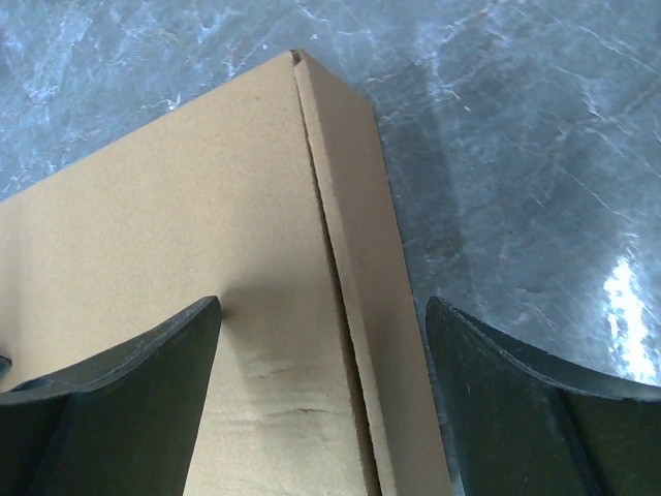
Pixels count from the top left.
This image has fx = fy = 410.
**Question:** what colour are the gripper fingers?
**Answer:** The gripper fingers are black.

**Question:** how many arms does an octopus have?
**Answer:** eight

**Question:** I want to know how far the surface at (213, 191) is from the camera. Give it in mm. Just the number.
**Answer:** 152

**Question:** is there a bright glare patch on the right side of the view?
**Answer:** yes, there is

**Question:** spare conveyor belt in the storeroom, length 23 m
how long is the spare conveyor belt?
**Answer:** The spare conveyor belt is 23 m long.

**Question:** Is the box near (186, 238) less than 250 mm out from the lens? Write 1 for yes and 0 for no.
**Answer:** 1

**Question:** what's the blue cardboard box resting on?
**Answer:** box is brown, on a speckled surface

